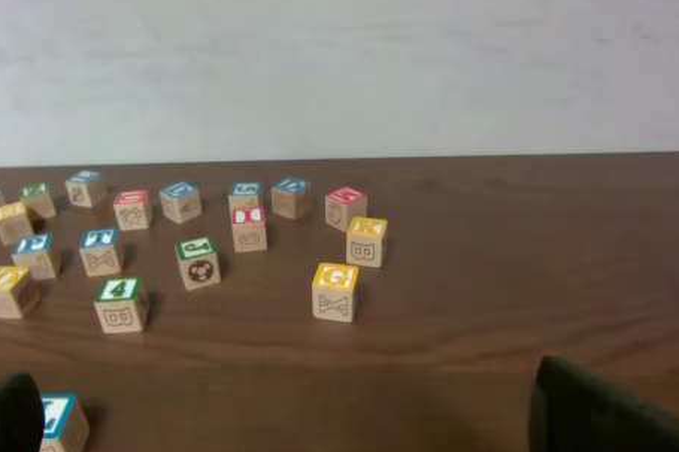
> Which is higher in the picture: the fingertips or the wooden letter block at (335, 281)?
The wooden letter block at (335, 281) is higher in the picture.
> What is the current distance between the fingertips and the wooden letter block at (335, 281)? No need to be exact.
My estimate: 25 cm.
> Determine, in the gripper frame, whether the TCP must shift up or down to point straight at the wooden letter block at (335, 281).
Move the gripper down.
